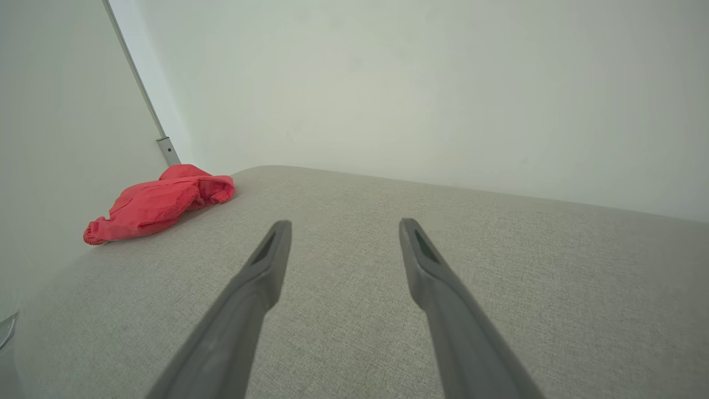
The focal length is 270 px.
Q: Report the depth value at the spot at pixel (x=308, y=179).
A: It's roughly 51.7 cm from the lens.
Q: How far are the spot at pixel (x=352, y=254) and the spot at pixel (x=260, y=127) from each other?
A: Just about 67.3 cm.
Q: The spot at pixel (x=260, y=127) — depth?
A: Roughly 81.8 cm.
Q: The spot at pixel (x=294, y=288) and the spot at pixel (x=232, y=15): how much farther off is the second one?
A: Depth difference is 41.2 cm.
